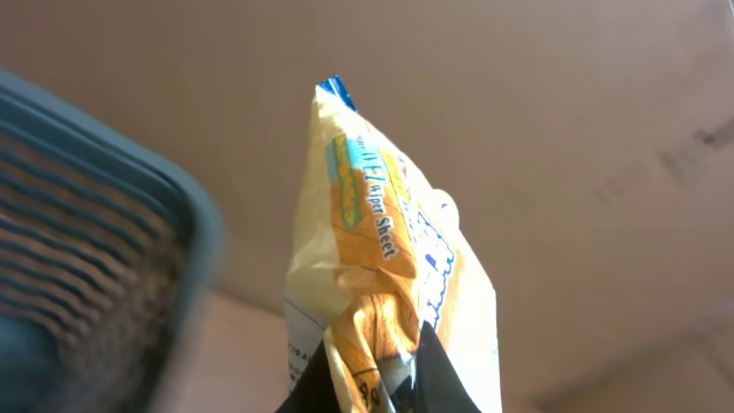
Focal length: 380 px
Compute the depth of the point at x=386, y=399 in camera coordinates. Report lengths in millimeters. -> It's roughly 61 millimeters from the lens.
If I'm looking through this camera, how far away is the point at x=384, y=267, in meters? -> Maybe 0.09 meters.
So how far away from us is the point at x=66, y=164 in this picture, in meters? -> Around 0.29 meters.
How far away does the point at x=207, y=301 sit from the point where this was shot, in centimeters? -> Around 59 centimeters.
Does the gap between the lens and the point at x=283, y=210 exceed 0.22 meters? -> Yes
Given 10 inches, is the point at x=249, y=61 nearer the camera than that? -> No
